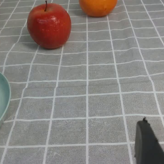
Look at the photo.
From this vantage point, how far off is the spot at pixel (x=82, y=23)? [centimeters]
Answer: approx. 47.9 cm
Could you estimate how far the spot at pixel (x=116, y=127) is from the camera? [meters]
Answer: approx. 0.258 m
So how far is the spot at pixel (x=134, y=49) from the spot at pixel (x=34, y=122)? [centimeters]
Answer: approx. 22.3 cm
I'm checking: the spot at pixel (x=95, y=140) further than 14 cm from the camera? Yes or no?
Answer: yes
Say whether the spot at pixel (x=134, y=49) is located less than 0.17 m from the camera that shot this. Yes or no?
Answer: no
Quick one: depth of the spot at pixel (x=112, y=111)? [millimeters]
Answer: approx. 277 mm
